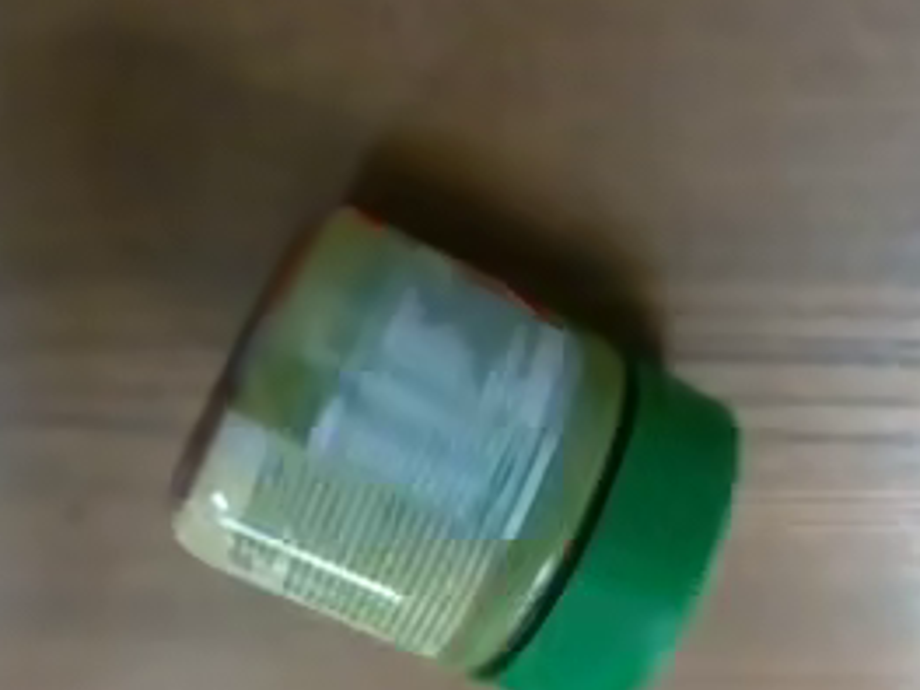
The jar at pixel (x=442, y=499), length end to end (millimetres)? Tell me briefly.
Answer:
The estimated length of the jar at pixel (x=442, y=499) is 90 mm.
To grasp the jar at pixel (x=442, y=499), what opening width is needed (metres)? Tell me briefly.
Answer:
The estimated width of the jar at pixel (x=442, y=499) is 0.063 m.
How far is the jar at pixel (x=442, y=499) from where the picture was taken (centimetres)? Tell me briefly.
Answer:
Measured from the camera, the jar at pixel (x=442, y=499) is 18.6 cm away.
